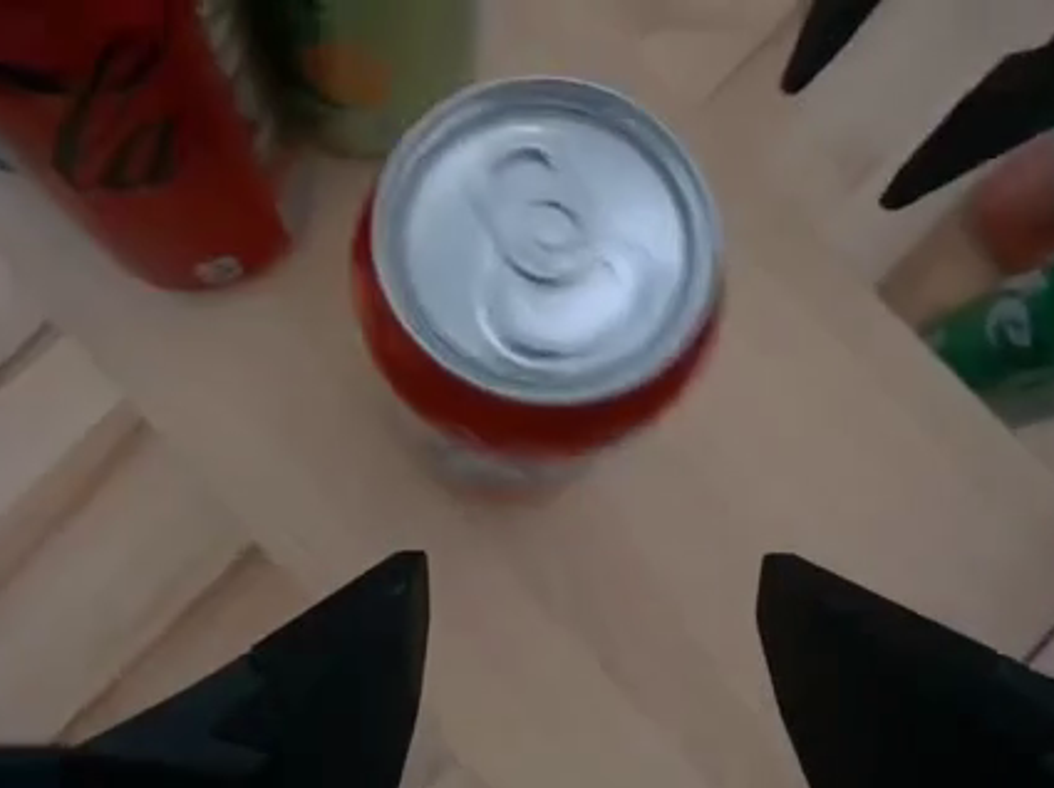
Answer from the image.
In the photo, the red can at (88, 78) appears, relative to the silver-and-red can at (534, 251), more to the left.
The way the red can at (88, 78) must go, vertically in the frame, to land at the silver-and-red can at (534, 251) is down.
